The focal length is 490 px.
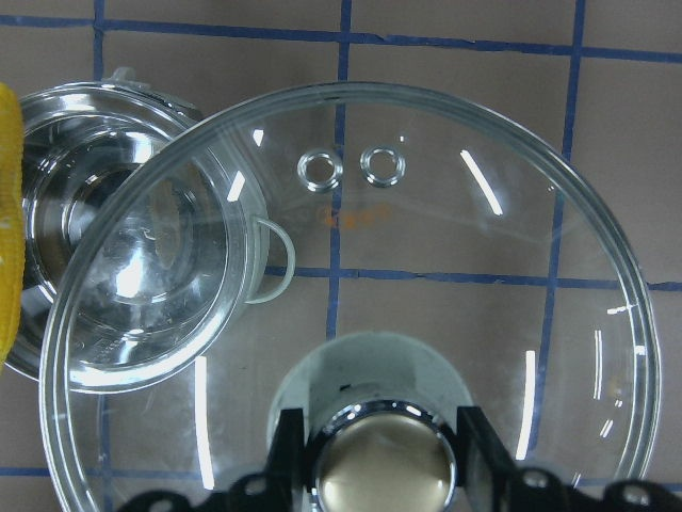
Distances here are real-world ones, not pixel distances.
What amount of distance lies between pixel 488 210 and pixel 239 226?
10.78 inches

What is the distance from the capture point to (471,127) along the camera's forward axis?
0.665 feet

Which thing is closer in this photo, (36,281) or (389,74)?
(36,281)

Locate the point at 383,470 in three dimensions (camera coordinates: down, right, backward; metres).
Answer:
(0.061, 0.010, -0.137)

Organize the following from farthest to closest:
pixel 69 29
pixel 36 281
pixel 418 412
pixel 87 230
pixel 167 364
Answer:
pixel 69 29
pixel 36 281
pixel 167 364
pixel 87 230
pixel 418 412

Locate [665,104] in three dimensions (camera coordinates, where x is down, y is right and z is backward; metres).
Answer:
(-0.155, 0.331, -0.510)

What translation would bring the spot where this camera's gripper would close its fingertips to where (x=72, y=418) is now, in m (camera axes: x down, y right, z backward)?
(0.008, -0.123, -0.040)

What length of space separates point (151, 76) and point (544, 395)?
53.7 cm

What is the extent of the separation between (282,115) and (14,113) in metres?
0.207

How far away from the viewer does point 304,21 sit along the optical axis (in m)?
0.487

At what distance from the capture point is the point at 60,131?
0.405 m

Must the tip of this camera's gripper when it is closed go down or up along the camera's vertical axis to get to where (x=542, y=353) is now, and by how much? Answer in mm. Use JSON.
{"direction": "down", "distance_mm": 51}

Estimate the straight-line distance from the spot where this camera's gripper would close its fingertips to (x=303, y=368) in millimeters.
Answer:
34

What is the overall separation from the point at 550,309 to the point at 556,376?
3.02 inches

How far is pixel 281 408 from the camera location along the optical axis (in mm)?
159

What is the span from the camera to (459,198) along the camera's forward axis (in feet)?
1.687

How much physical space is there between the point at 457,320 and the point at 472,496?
405mm

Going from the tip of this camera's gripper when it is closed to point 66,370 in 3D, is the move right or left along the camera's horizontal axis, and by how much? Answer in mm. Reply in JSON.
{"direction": "left", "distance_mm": 125}

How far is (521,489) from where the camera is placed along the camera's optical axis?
0.352ft

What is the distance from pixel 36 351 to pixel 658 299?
0.617m

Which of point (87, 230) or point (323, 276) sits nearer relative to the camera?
point (87, 230)

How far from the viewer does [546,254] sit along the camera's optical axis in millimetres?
528

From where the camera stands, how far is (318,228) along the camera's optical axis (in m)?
0.516

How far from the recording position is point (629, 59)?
503 millimetres

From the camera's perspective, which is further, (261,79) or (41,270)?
(261,79)

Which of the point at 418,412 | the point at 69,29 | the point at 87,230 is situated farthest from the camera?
the point at 69,29

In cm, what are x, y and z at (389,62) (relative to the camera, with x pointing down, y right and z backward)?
(-19.2, 4.2, -49.6)
